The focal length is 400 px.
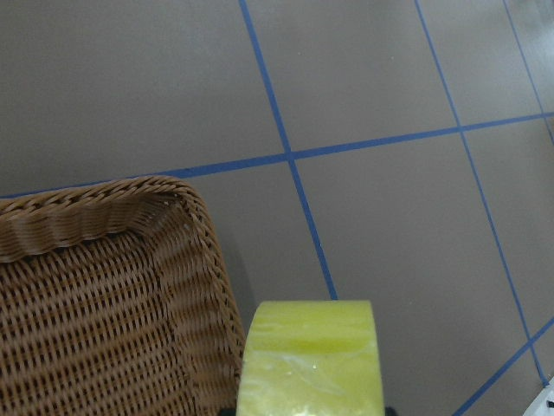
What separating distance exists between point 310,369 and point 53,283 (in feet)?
0.799

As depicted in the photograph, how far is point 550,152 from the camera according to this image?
0.924m

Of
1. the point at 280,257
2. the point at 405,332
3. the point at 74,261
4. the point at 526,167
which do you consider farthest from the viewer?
the point at 526,167

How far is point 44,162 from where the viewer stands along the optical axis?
334 millimetres

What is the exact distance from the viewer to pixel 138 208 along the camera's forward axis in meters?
0.321

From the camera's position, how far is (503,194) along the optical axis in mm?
758

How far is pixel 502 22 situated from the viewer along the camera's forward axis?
92.6cm

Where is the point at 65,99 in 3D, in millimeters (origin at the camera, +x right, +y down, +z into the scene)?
(-187, -98, 354)

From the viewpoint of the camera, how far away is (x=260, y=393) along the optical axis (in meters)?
0.135

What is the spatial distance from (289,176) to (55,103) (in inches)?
9.83

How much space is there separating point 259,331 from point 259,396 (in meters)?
0.031

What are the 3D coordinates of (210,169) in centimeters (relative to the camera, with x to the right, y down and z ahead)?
(-6.9, -4.2, 42.1)

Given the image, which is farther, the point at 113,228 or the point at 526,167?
the point at 526,167

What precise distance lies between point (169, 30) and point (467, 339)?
582 millimetres

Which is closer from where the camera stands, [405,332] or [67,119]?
[67,119]

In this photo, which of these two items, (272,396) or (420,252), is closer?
(272,396)

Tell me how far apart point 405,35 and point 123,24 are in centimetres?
48.0

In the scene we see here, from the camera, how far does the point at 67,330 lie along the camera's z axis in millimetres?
301

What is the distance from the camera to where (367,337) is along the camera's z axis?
0.498 ft

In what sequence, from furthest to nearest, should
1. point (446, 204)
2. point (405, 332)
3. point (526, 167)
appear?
1. point (526, 167)
2. point (446, 204)
3. point (405, 332)

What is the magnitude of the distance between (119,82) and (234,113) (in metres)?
0.124

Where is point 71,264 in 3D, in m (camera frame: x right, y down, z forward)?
(-0.160, 0.043, 0.312)

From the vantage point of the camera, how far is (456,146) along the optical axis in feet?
2.300
